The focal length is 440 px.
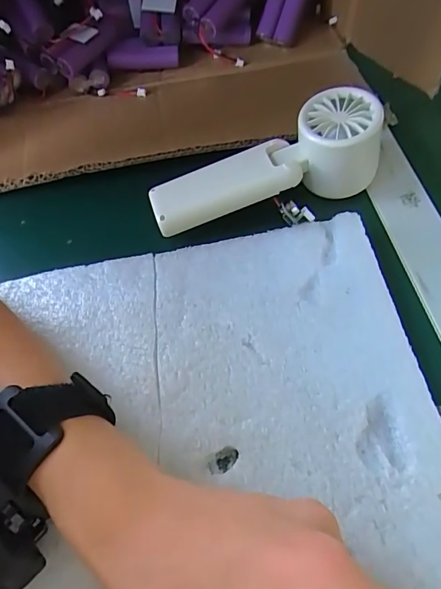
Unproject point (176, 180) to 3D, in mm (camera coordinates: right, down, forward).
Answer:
(-32, -82, 314)

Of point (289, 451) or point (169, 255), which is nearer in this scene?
point (289, 451)

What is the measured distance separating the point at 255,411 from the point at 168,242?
0.131 meters

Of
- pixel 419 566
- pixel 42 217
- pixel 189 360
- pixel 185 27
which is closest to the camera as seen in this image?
pixel 419 566

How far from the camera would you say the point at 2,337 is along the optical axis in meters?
0.230

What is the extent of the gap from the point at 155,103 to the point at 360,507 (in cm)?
35.5

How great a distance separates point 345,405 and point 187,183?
184mm

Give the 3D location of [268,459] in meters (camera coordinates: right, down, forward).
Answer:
(0.025, 0.085, 0.226)

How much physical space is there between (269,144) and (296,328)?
137 mm

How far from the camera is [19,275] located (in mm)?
297

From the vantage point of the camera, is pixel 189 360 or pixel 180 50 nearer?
pixel 189 360

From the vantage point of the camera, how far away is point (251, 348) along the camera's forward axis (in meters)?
0.257

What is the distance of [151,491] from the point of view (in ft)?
0.543

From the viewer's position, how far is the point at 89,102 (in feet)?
1.288

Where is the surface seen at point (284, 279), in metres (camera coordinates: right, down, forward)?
(0.040, -0.009, 0.275)

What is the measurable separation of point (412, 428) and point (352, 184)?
0.566ft

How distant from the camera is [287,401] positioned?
24.0 centimetres

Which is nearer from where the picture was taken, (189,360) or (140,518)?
(140,518)

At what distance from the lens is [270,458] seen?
22.6 cm

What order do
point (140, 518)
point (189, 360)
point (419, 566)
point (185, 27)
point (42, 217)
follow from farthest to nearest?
point (185, 27), point (42, 217), point (189, 360), point (419, 566), point (140, 518)

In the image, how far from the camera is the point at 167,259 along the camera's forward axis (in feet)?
0.960

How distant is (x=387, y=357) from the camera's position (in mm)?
247

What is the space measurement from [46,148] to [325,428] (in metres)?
0.300
